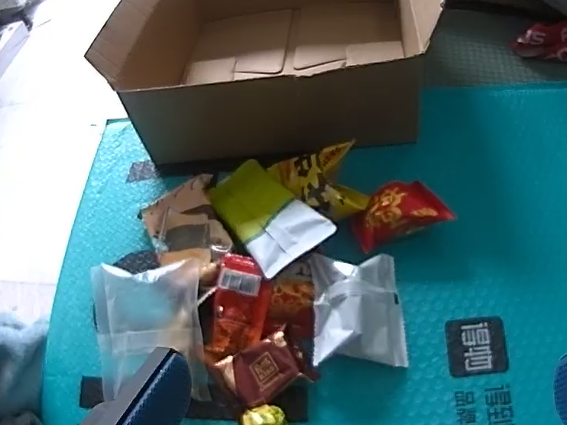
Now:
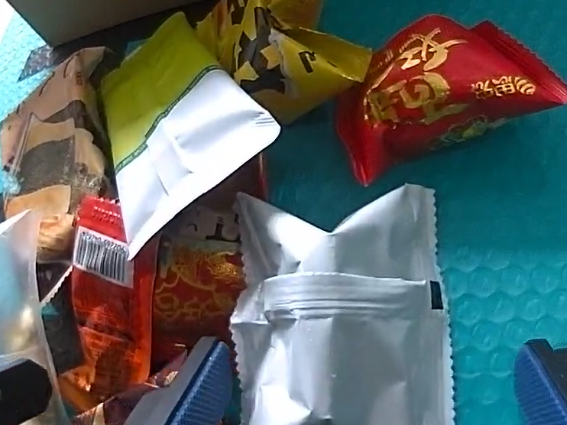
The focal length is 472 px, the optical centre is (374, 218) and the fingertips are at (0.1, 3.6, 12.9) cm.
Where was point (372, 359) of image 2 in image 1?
[375, 315]
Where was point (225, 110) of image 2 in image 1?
[308, 218]
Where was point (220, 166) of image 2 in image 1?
[311, 242]
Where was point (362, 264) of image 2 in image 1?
[369, 280]
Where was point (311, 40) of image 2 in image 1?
[342, 190]
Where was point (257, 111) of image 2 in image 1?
[324, 219]
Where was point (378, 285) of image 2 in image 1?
[375, 288]
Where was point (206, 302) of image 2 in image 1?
[296, 301]
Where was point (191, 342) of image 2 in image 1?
[284, 322]
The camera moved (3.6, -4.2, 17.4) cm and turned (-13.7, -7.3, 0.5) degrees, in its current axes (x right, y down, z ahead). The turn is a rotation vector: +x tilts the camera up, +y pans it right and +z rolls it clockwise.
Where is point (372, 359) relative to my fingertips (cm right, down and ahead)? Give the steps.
In image 1: (375, 315)
Lens distortion: small
Without the rotation = (375, 315) rotated by (13.7, 7.3, -0.5) degrees = (435, 201)
Disparity in y = 201 - 359 = -158 px
Pixels from centre = 201 - 218 = -17 px
Depth = (focal length * move down - pixels from centre * move ahead) / disparity = (472 * (-4.2) - (-17) * 17.4) / (-158) = (-1982.4 - (-295.8)) / (-158) = -1686.6 / (-158) = 10.7 cm
Right of the camera = (x - centre x) * depth / focal length = (372 - 374) * 10.7 / 472 = 0.0 cm
Down from the camera = (y - centre y) * depth / focal length = (359 - 218) * 10.7 / 472 = 3.2 cm
From the fingertips = (right, down, depth) - fingertips = (0.0, 3.2, 10.7) - (0.1, 3.6, 12.9) = (-0.1, -0.4, -2.2) cm
Would closing now pinch that exact spot? yes
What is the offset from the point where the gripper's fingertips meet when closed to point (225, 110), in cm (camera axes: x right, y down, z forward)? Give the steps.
In image 1: (308, 218)
Lens distortion: small
Without the rotation = (308, 218) rotated by (13.7, 7.3, -0.5) degrees = (367, 104)
Disparity in x = 367 - 225 = 142 px
Pixels from centre = 367 - 374 = -7 px
Depth = (focal length * move right - pixels from centre * move ahead) / disparity = (472 * 3.6 - (-7) * 17.4) / 142 = (1699.2 - (-121.8)) / 142 = 1821 / 142 = 12.8 cm
Right of the camera: about -4.3 cm
Down from the camera: about -3.1 cm
From the fingertips = (right, down, depth) - fingertips = (-4.3, -3.1, 12.8) - (0.1, 3.6, 12.9) = (-4.4, -6.7, -0.1) cm
Would closing now pinch that exact spot? no
